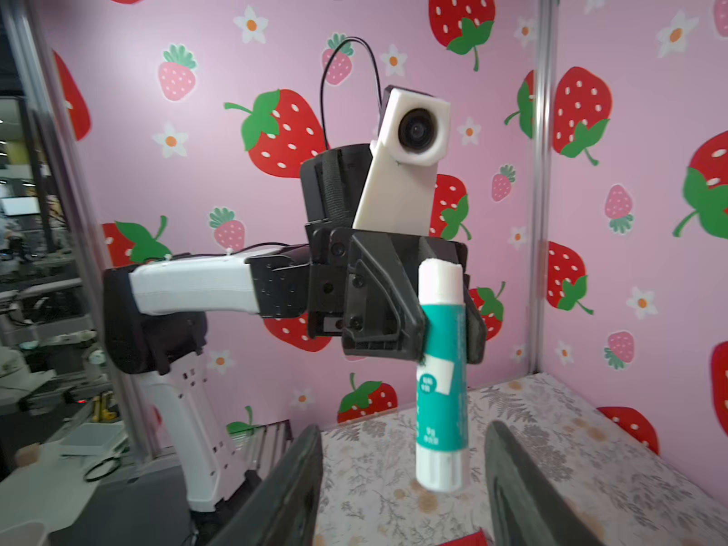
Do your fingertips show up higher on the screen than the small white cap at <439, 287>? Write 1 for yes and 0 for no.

0

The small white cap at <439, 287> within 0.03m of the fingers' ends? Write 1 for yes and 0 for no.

0

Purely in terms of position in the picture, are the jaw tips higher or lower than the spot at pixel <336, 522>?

higher

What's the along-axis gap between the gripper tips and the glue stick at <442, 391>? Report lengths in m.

0.031m

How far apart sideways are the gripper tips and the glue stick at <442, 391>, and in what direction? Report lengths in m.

right by 0.016m

